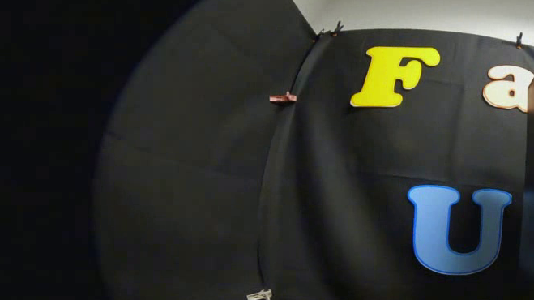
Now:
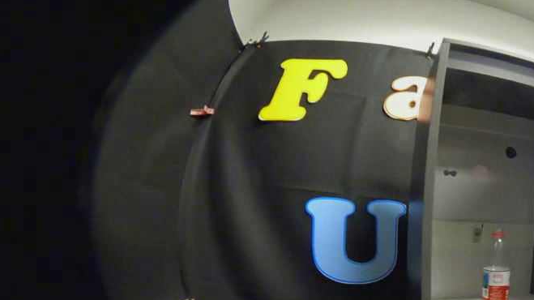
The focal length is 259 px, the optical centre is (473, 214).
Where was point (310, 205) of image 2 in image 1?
[412, 193]
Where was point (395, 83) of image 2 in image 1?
[491, 72]
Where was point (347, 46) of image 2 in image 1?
[432, 35]
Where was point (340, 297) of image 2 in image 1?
[440, 289]
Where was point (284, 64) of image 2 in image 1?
[370, 52]
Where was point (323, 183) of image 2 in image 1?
[426, 171]
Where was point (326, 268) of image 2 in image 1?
[426, 259]
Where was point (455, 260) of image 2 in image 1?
out of view
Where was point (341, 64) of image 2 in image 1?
[432, 52]
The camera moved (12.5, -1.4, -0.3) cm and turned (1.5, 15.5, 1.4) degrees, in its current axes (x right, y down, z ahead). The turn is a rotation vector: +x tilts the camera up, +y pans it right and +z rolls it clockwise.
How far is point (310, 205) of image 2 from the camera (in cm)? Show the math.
Same point in image 1: (412, 193)
Lens distortion: too large to triangulate
Depth ≈ 69.2 cm
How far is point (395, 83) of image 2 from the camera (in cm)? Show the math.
Same point in image 1: (491, 72)
Lens distortion: too large to triangulate
Depth ≈ 84.2 cm
